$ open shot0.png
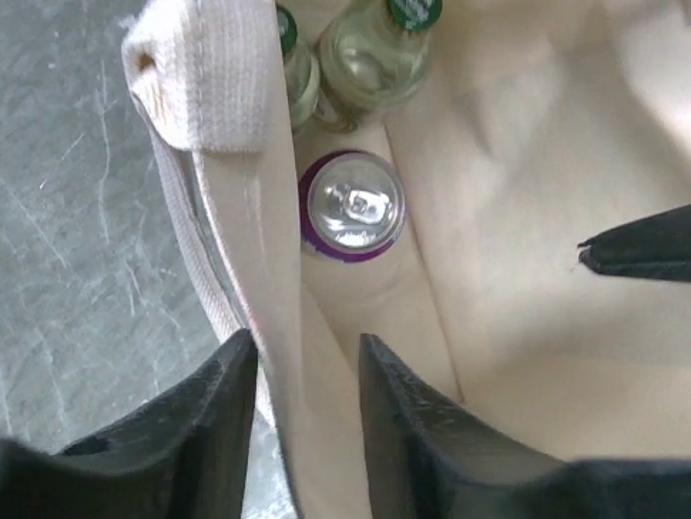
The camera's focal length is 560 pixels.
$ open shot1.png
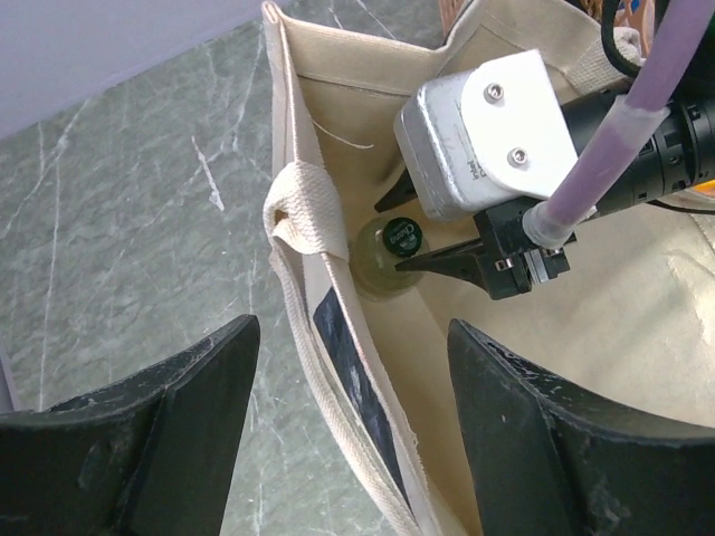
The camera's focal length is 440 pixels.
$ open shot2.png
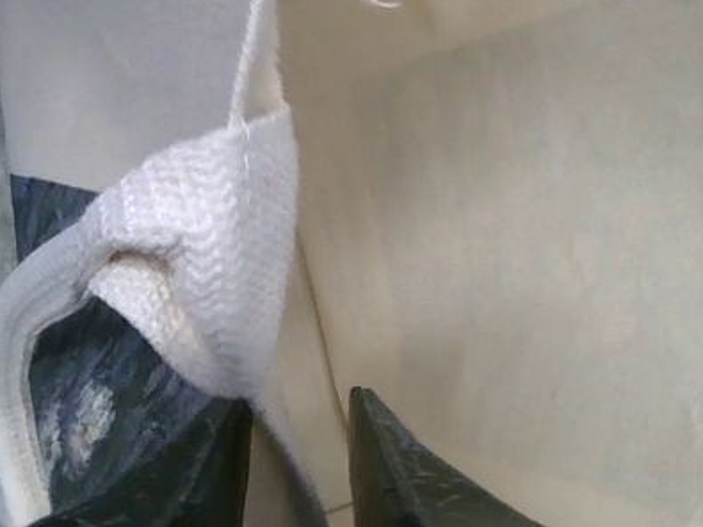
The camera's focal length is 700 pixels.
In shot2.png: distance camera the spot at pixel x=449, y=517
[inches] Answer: 3.1
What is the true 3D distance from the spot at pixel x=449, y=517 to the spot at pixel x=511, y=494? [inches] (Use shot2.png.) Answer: 8.9
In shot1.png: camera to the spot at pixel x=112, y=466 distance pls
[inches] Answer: 2.4
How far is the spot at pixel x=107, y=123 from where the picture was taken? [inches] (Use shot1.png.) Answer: 20.8
